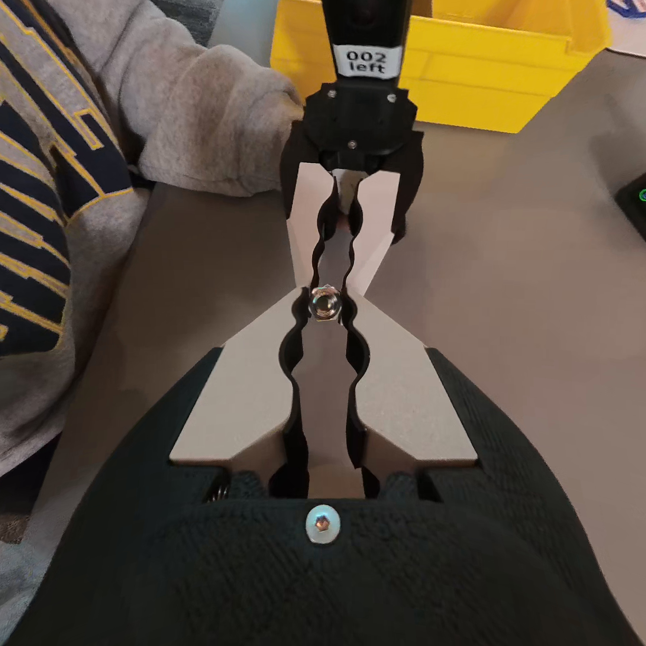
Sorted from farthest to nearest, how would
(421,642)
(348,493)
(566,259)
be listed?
(566,259)
(348,493)
(421,642)

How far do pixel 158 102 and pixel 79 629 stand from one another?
348 millimetres

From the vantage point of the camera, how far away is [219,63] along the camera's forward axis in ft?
0.834

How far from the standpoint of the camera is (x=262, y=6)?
0.376 meters

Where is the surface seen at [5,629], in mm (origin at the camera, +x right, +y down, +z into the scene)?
(-198, 190, 194)

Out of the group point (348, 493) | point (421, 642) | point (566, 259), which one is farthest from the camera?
point (566, 259)

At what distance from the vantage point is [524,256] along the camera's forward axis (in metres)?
0.310

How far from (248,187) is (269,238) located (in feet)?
0.189

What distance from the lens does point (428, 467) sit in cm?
6.4

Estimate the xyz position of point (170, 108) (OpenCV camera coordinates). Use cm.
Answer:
(-13.4, -18.9, 26.0)

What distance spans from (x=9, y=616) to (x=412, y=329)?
1.152 feet

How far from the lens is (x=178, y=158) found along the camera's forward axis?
0.932ft

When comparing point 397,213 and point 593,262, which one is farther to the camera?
point 593,262

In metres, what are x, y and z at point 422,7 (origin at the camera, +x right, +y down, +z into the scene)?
(0.104, -0.328, 0.302)

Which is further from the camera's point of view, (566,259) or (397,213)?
(566,259)

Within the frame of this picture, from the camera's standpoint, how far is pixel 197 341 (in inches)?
10.79

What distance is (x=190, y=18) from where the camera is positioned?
125.4 cm

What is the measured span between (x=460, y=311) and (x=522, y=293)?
0.070m

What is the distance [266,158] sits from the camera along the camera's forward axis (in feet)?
0.919

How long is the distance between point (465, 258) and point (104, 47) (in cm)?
37.4

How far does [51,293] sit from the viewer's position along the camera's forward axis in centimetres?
22.0

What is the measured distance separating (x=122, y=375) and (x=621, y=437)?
44.9 cm
